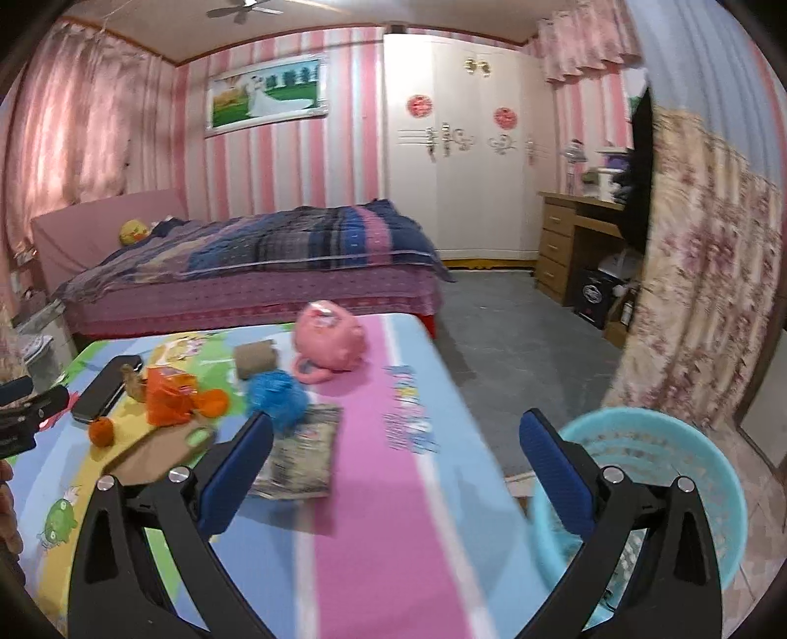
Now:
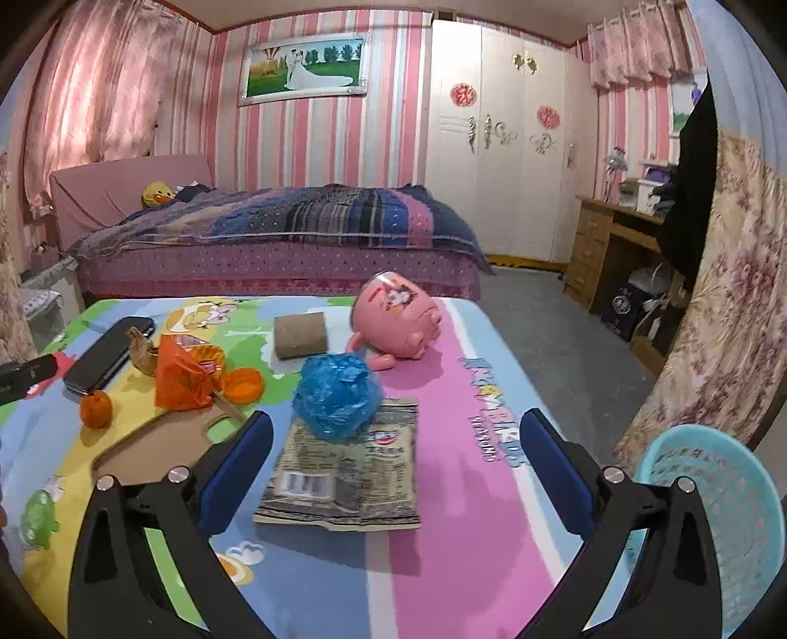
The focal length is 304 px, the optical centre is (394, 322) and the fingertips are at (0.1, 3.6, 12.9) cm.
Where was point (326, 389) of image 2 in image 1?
[260, 398]
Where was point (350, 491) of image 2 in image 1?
[283, 471]
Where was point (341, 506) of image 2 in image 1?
[276, 482]
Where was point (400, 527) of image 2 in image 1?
[314, 496]
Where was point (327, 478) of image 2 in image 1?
[268, 463]
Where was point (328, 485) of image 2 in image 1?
[268, 468]
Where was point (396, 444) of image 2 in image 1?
[318, 437]
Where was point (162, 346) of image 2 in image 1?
[149, 377]
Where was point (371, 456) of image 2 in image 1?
[299, 446]
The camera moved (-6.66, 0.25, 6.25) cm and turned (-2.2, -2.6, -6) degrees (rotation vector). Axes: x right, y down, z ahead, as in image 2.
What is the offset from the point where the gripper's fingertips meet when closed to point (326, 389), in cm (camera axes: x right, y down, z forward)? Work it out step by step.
Same point in image 1: (260, 398)
Lens distortion: too large to triangulate
Estimated depth ≈ 18.2 cm
Right of the camera ≈ -4.2 cm
Down from the camera ≈ 4.1 cm
Offset = (right, down, depth) − fingertips = (-4.2, 4.1, 18.2) − (0.1, 3.6, 12.9) = (-4.3, 0.5, 5.3) cm
Between the fingers? no
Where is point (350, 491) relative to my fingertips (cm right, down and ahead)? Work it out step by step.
Same point in image 1: (283, 471)
Lens distortion: too large to triangulate
Estimated depth ≈ 15.9 cm
Right of the camera ≈ -2.6 cm
Down from the camera ≈ 10.0 cm
Offset = (right, down, depth) − fingertips = (-2.6, 10.0, 15.9) − (0.1, 3.6, 12.9) = (-2.7, 6.4, 3.0) cm
Between the fingers? no
